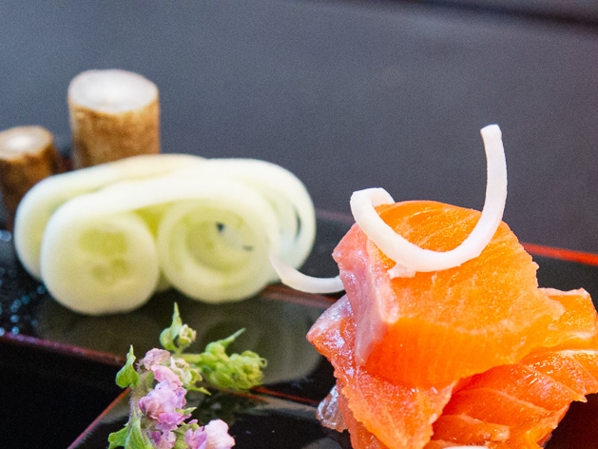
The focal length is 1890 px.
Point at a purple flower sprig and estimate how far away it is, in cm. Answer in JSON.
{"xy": [173, 419], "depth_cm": 30.7}
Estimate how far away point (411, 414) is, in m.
0.310
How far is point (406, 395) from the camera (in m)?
0.312
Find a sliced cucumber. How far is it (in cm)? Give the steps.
Location: (77, 187)
Edge pixels: (13, 233), (200, 158)
Size in the image = sqrt((200 - 13)^2 + (233 - 158)^2) = 201 px
Actual size: about 4.0 cm
Depth = focal length * actual size / size in the image = 1890 * 4.0 / 201 = 37.6 cm
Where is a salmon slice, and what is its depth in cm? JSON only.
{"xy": [534, 401], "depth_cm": 31.8}
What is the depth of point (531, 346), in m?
0.314
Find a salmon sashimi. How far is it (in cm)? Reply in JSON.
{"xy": [462, 352], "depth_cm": 30.9}
